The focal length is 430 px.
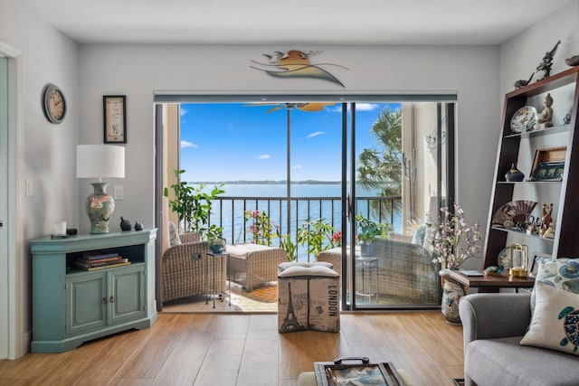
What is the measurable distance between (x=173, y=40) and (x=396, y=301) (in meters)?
3.19

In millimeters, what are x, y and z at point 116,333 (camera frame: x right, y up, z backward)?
(-1390, -1125, -3432)

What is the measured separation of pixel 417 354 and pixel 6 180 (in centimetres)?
312

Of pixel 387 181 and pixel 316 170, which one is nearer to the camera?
pixel 387 181

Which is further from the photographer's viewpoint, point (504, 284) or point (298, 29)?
point (298, 29)

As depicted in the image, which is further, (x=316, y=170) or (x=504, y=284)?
(x=316, y=170)

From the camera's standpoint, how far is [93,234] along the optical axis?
3.40 m

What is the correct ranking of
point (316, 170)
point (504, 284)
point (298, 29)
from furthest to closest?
point (316, 170)
point (298, 29)
point (504, 284)

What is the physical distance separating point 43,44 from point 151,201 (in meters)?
1.52

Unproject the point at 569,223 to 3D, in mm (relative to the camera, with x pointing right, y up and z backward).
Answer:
(1782, -196, -2721)

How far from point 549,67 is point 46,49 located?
391 centimetres

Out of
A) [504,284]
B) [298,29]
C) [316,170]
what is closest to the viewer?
[504,284]

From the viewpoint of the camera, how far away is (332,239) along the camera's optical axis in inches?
217

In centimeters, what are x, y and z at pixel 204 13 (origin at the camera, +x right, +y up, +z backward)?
(-65, 137, -325)

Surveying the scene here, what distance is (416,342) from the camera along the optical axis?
3270 millimetres

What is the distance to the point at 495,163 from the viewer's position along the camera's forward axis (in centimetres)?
401

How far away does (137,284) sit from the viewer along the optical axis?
355 centimetres

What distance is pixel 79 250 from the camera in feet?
10.4

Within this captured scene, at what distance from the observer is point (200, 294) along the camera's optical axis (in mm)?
4438

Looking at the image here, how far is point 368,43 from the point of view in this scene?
3934 mm

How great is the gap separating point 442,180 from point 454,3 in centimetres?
163

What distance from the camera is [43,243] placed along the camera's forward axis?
3068 millimetres

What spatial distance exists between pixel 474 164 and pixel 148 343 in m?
3.24
